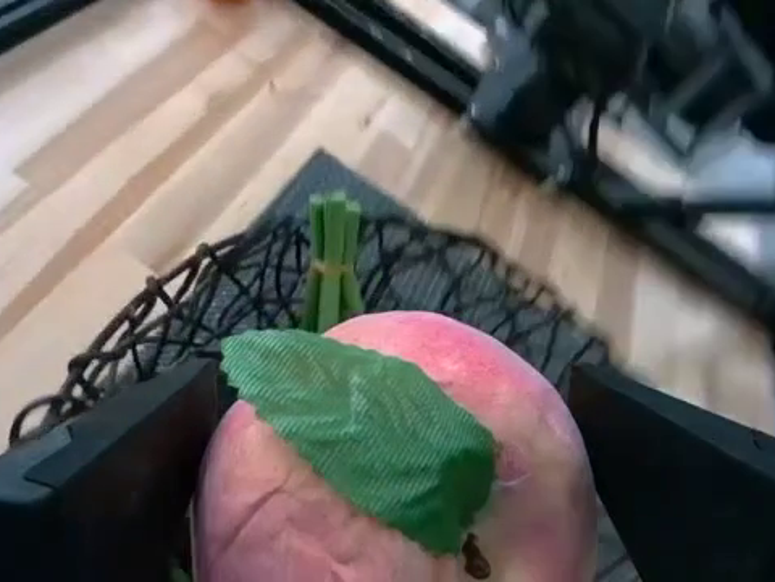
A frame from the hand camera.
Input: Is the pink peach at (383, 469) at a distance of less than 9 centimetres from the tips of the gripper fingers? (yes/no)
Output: yes
